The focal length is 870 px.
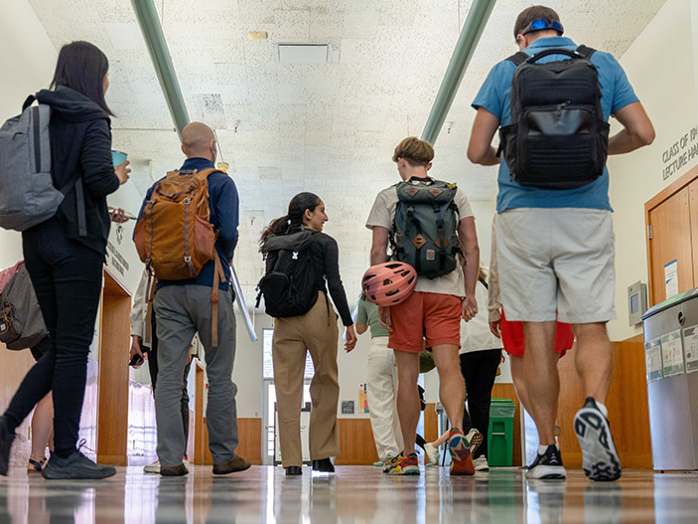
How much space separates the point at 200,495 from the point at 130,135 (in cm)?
807

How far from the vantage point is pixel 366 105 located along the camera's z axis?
27.9ft

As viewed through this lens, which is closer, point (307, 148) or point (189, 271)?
point (189, 271)

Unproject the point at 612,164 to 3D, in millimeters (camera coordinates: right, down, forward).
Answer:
(2478, -917, 8284)

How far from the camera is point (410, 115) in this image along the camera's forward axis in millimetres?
8761

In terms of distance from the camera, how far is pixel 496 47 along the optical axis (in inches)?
288

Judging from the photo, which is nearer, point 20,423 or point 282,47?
point 20,423

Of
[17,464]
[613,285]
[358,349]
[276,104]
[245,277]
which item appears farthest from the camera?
[358,349]

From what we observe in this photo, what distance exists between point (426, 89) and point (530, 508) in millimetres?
7204

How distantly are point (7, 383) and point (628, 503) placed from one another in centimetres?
505

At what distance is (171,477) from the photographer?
3.00 m

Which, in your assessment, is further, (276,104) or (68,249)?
(276,104)

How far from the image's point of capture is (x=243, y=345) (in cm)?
2114

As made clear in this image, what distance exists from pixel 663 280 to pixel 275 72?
12.2 feet

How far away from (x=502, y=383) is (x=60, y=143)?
27.5ft

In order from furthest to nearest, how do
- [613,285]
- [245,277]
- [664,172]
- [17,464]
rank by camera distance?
1. [245,277]
2. [664,172]
3. [17,464]
4. [613,285]

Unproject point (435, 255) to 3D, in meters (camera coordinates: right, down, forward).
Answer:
(0.34, -0.03, 3.40)

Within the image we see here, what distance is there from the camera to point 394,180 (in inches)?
427

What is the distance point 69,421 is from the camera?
8.38 feet

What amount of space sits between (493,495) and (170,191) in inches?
80.2

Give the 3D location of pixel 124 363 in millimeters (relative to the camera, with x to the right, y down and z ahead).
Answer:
(-2496, 1126, 9592)

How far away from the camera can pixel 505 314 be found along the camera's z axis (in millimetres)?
2611

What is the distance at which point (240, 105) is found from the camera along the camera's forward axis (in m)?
8.45
